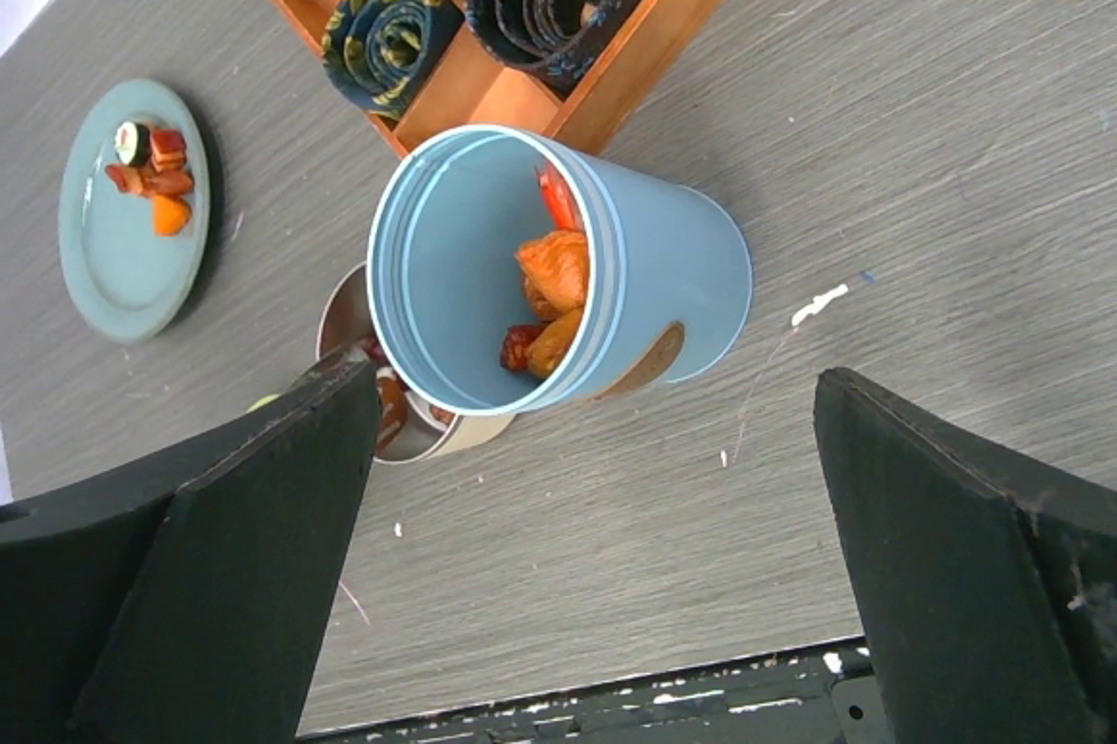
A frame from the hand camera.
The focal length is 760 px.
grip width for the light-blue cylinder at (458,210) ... 9.0 cm
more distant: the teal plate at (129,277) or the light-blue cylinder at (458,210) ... the teal plate
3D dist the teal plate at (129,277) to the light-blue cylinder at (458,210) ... 46.8 cm
